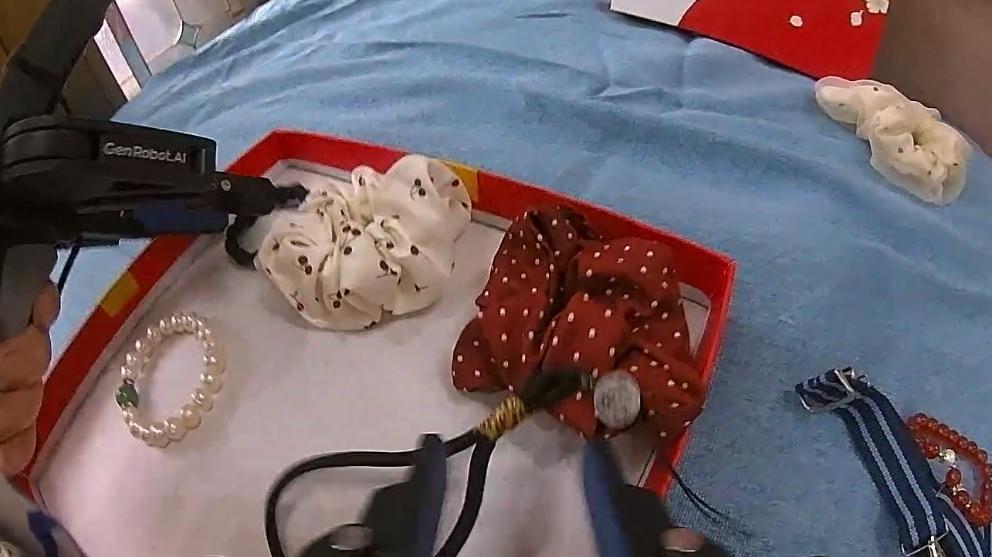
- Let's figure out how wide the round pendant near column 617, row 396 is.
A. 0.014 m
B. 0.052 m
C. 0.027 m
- A.
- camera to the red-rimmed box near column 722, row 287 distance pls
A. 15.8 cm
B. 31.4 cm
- A.
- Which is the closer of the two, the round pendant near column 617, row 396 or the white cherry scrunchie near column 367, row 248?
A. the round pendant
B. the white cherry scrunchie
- A.
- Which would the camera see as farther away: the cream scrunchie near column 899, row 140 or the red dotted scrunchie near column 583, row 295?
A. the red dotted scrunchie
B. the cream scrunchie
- B.
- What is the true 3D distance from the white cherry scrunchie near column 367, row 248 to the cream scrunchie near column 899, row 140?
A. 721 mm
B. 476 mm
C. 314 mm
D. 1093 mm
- C.
